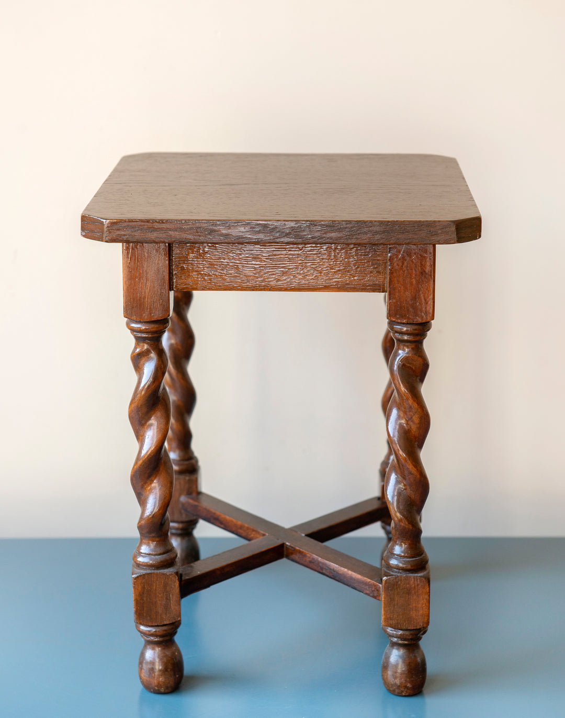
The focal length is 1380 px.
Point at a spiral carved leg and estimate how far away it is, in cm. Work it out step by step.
Pixel: (405, 514)
Edge pixels: (405, 695), (408, 324)
Apparent size = √((408 - 405)² + (695 - 324)²) = 371 px
True size ≈ 34.5 cm
Depth = focal length · true size / apparent size = 1380 · 34.5 / 371 = 128.3 cm
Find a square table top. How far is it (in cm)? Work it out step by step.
Pixel: (282, 198)
Edge pixels: (90, 201), (472, 198)
Apparent size = √((472 - 90)² + (201 - 198)²) = 382 px
True size ≈ 35.0 cm
Depth = focal length · true size / apparent size = 1380 · 35.0 / 382 = 126.4 cm
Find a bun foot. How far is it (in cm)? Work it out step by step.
Pixel: (160, 660)
Edge pixels: (156, 627), (164, 692)
Apparent size = √((164 - 156)² + (692 - 627)²) = 65 px
True size ≈ 6.3 cm
Depth = focal length · true size / apparent size = 1380 · 6.3 / 65 = 133.8 cm
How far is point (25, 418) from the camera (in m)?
1.68
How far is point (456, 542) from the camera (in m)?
1.68
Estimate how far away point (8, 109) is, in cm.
159.5
